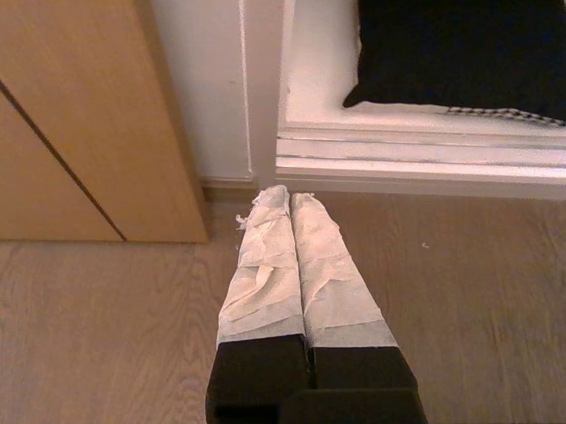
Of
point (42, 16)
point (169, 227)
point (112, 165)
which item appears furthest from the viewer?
point (169, 227)

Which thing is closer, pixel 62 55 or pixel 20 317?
pixel 62 55

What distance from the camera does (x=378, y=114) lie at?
2.628ft

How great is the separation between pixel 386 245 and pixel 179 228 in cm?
38.7

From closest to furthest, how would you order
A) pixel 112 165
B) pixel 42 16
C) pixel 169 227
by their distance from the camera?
pixel 42 16 < pixel 112 165 < pixel 169 227

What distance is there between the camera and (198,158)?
2.259 ft

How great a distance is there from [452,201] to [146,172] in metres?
0.600

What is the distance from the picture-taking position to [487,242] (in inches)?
31.09

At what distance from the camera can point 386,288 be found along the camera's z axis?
2.420ft

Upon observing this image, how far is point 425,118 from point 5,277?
855 mm

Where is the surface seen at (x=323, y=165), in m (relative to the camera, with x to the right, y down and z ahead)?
(0.074, -0.086, 0.770)

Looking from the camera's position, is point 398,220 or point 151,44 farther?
point 398,220

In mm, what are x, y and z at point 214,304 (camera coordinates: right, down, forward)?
(-123, 164, 704)

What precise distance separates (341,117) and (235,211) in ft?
0.914

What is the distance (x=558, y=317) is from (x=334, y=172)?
0.459m

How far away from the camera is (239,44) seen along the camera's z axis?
0.481 meters

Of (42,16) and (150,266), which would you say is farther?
(150,266)

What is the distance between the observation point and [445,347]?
2.292 ft

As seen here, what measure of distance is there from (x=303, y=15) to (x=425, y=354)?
74.7cm

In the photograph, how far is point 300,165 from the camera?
767 millimetres

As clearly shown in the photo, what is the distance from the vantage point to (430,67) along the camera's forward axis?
0.766 metres

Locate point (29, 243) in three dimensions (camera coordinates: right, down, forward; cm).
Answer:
(-49.0, 6.0, 73.4)

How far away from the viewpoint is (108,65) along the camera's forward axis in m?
0.348
